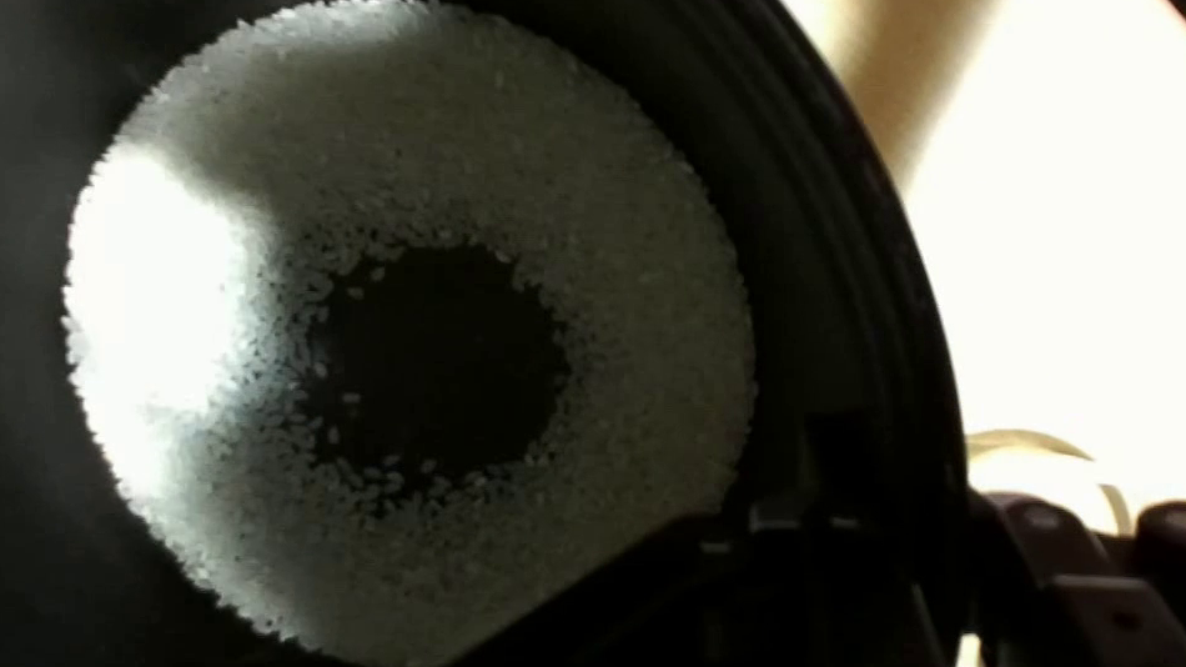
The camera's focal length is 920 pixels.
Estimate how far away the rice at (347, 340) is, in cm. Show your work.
True span ≈ 15.0 cm
Edges: (114, 474), (676, 152)
Span in pixels = √((676 − 114)² + (474 − 152)²) = 648 px
Distance from the camera = focal length × true span ÷ span in pixels = 920 × 15.0 ÷ 648 = 21.3 cm
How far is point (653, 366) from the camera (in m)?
0.21
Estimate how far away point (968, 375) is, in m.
0.49
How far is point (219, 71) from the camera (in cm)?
19.3
